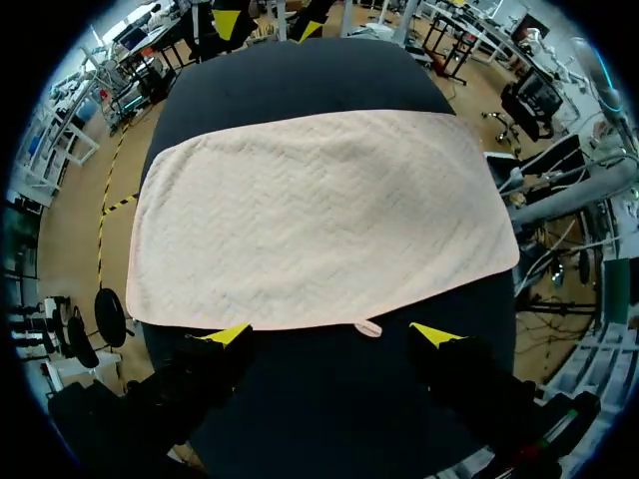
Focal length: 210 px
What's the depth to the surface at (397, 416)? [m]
0.236
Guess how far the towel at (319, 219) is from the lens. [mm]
275
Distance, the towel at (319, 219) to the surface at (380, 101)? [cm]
27.5
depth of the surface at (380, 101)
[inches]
13.0
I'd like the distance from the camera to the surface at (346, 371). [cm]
24.9
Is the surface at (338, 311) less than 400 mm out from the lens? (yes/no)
Yes
